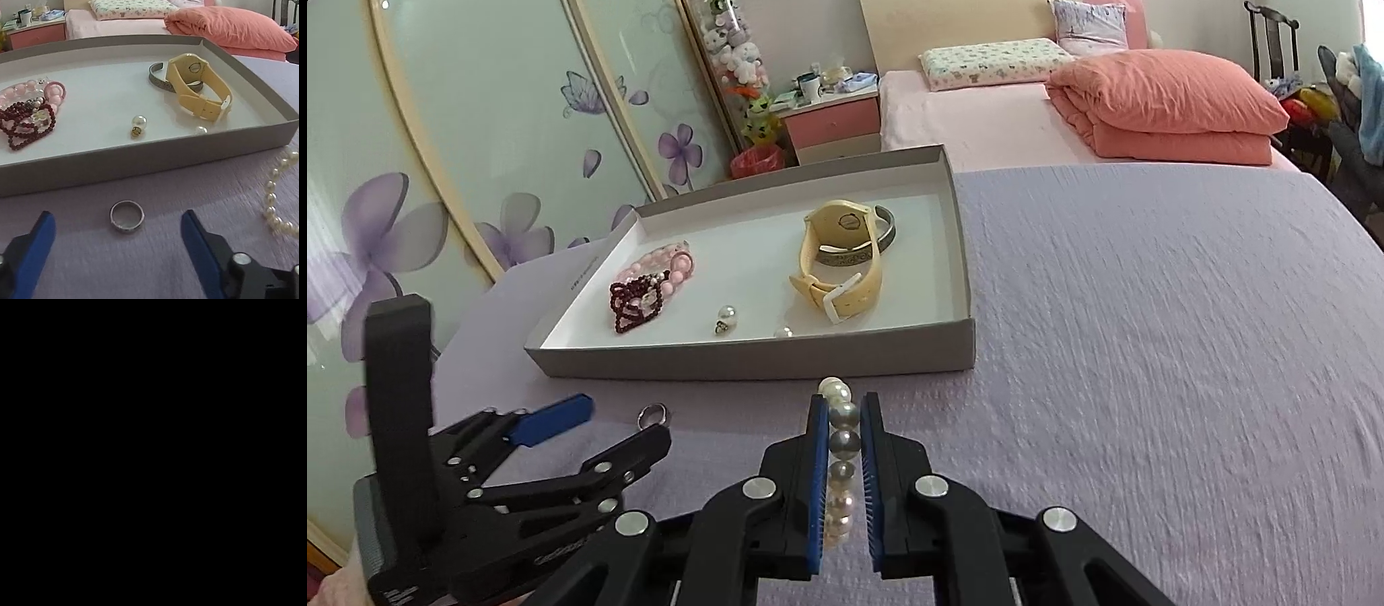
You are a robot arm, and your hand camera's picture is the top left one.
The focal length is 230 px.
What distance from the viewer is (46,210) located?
0.133 m

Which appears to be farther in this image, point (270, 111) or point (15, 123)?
point (270, 111)

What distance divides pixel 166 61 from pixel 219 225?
0.759 ft

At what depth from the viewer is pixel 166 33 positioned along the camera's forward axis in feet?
4.286

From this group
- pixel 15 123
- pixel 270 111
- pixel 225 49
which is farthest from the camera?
pixel 225 49

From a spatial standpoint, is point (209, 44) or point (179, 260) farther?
point (209, 44)

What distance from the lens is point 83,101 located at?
216 mm

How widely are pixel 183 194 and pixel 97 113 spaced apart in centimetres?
10.9

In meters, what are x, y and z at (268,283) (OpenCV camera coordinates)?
(0.046, 0.048, 0.065)

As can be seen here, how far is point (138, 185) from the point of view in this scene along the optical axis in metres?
0.155

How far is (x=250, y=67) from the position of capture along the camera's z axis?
336mm

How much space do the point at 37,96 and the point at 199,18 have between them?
3.585 feet

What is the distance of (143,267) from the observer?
116 mm

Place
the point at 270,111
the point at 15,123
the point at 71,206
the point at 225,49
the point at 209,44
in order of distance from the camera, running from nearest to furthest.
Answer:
the point at 71,206 < the point at 15,123 < the point at 270,111 < the point at 209,44 < the point at 225,49

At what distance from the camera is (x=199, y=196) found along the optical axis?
154mm

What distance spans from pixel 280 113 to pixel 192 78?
0.342 feet

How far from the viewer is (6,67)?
24.1cm

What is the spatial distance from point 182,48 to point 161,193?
245mm

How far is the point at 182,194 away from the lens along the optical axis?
6.05 inches

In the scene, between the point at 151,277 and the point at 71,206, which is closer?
the point at 151,277

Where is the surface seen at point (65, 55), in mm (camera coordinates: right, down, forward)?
(-107, -125, 266)

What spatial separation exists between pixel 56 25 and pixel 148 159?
174.9 cm

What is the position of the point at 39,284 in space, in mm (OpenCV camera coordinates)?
(-59, 76, 99)
